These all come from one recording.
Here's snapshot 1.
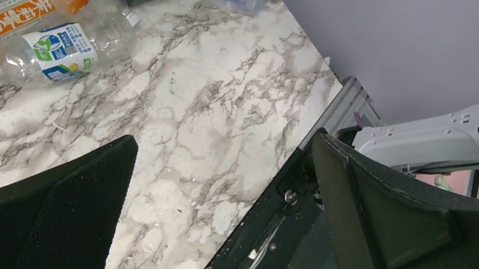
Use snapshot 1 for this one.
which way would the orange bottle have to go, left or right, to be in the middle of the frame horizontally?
right
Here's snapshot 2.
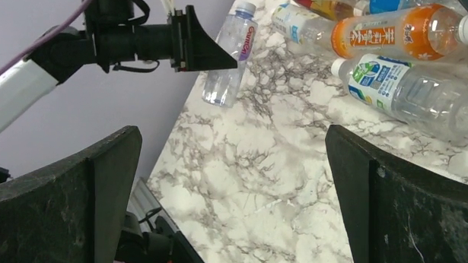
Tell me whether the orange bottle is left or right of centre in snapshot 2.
right
